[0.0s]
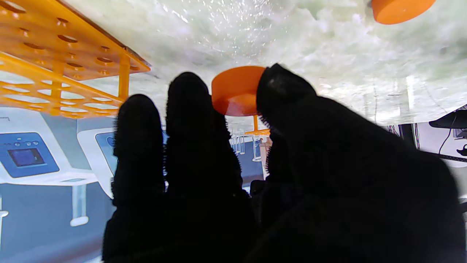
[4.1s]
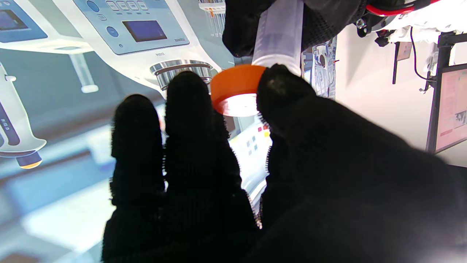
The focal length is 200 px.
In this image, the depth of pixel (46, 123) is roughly 45.2 cm.
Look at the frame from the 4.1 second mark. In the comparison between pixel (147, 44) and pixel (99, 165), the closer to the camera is pixel (99, 165).
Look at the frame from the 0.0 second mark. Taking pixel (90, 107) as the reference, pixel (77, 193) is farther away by 30.3 cm.
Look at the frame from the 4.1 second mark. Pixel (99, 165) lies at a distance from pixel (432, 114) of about 106.6 cm.
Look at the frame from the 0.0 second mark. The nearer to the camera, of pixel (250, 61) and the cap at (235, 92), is the cap at (235, 92).
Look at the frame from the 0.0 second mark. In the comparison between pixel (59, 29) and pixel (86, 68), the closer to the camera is pixel (59, 29).
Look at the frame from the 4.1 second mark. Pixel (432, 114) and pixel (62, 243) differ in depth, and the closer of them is pixel (62, 243).
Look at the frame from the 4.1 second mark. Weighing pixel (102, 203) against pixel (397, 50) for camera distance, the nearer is pixel (102, 203).
